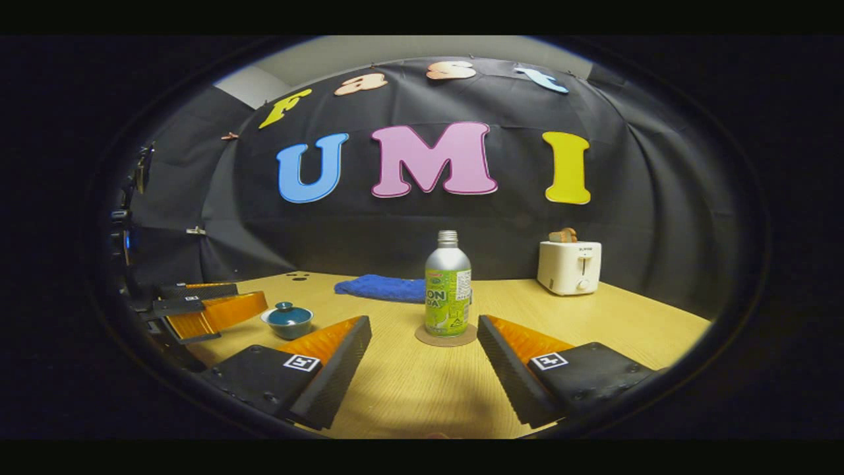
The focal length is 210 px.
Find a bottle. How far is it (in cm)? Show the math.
Position in the image: (446, 266)
Edge pixels: (425, 283), (470, 283)
Span in the image = 470 - 425 = 45 px
Physical span ≈ 6.3 cm
Distance = focal length × physical span / span in the image = 210 × 6.3 / 45 = 29.4 cm
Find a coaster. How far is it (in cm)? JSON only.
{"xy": [432, 340], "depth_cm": 28.9}
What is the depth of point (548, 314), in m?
0.36
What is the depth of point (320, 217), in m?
0.66
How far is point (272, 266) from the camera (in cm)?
67.9
